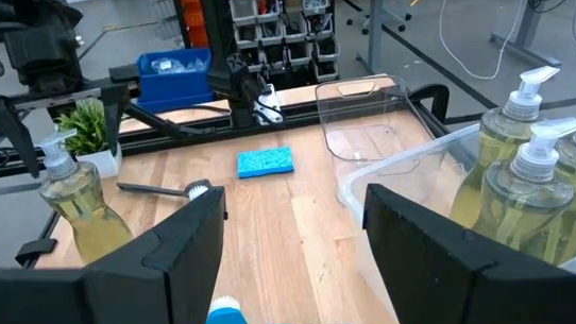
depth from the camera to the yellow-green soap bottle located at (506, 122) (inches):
14
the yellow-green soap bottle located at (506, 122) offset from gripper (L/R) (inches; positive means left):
-9
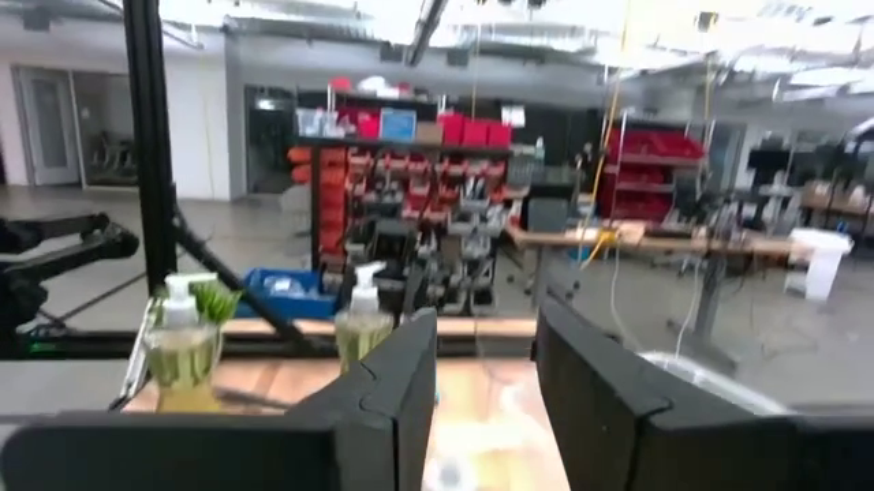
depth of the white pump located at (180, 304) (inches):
16
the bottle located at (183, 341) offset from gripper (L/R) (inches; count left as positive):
9
